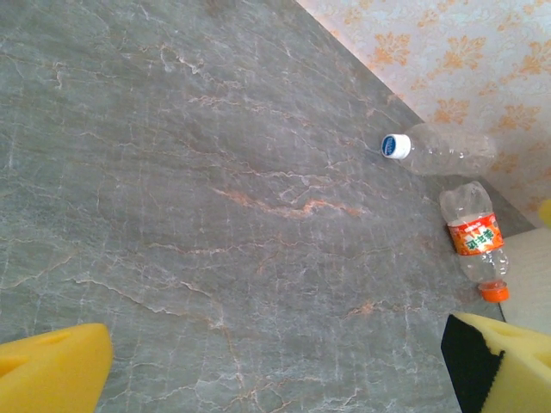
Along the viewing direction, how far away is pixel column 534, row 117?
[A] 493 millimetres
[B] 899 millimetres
[A]

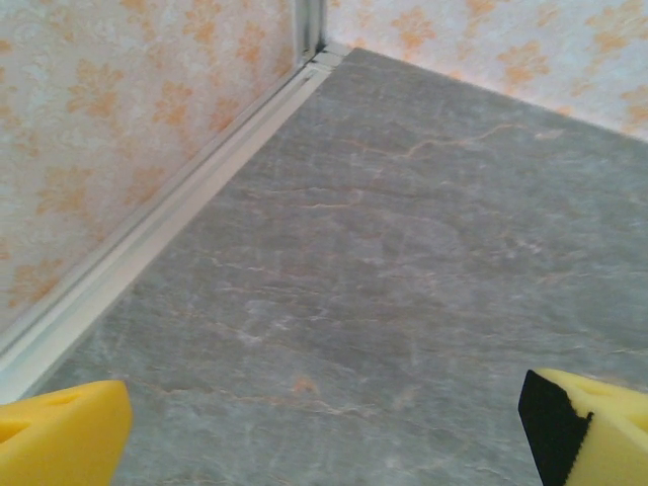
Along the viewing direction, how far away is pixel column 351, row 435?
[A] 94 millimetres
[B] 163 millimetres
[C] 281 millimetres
[C]

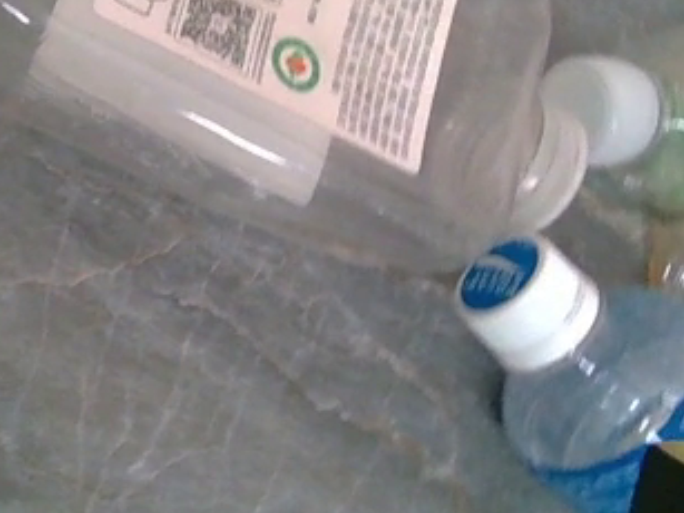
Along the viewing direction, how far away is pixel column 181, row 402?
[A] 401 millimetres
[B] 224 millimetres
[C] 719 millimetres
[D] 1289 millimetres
[B]

